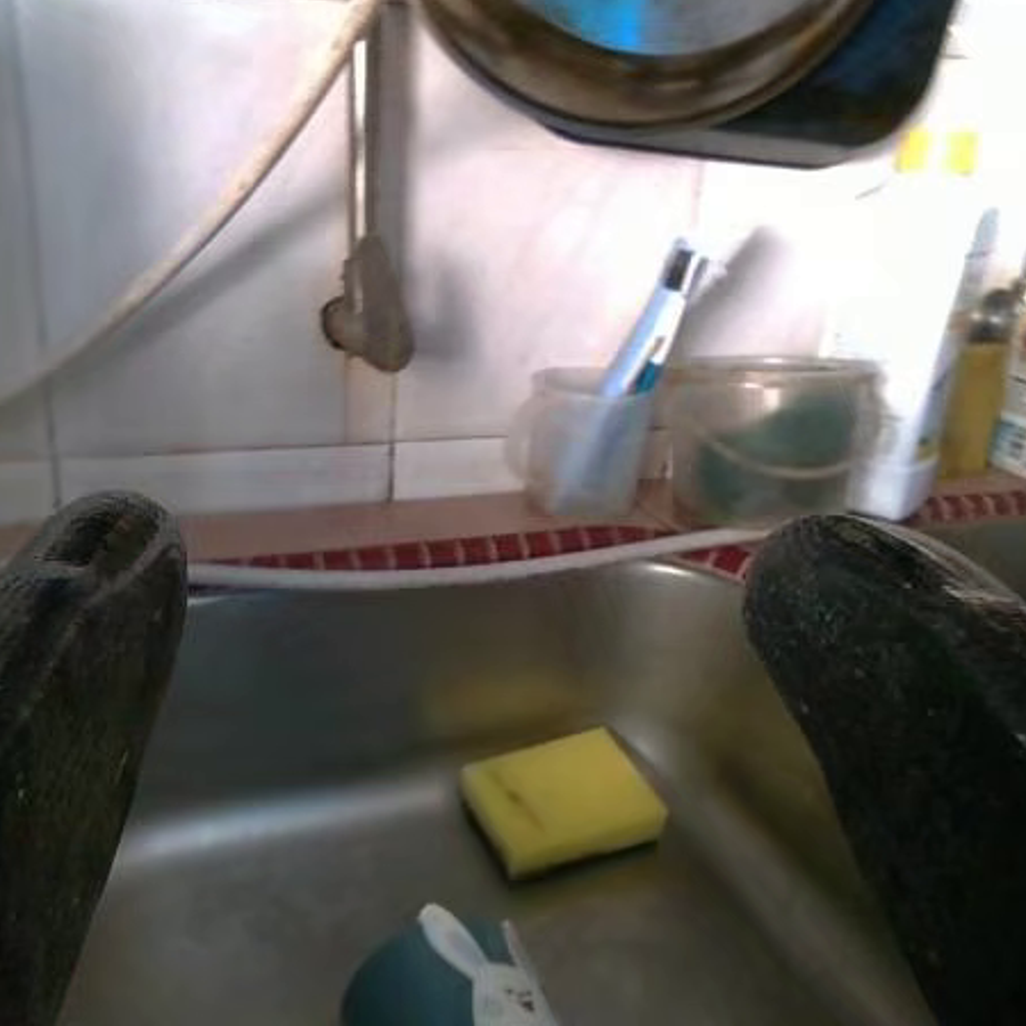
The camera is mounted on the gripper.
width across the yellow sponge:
6.7 cm.
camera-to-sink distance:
49.4 cm.
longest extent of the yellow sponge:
10.0 cm.
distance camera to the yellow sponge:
50.3 cm.
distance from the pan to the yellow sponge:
40.5 cm.
